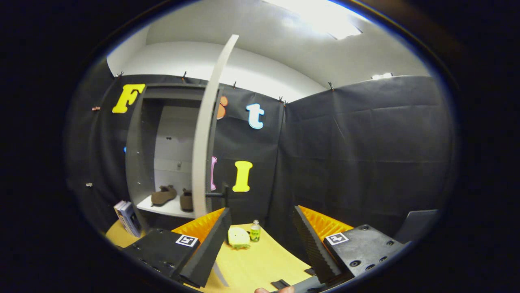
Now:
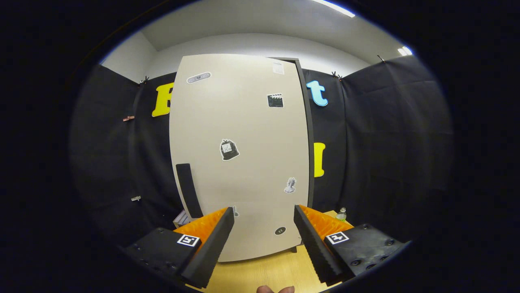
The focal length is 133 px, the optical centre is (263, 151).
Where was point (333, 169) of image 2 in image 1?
[259, 186]
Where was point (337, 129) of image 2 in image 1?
[267, 151]
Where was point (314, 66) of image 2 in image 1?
[263, 90]
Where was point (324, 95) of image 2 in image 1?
[262, 118]
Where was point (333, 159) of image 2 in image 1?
[260, 177]
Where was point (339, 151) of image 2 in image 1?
[267, 171]
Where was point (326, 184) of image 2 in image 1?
[249, 199]
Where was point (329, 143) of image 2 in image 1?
[257, 163]
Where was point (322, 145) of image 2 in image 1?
[249, 164]
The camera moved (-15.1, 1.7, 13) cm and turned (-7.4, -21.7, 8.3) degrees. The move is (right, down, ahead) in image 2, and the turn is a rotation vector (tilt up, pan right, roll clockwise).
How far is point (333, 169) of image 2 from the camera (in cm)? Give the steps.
In image 1: (259, 186)
Lens distortion: too large to triangulate
Depth: about 102.3 cm
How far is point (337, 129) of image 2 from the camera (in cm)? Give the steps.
In image 1: (267, 151)
Lens distortion: too large to triangulate
Depth: about 98.9 cm
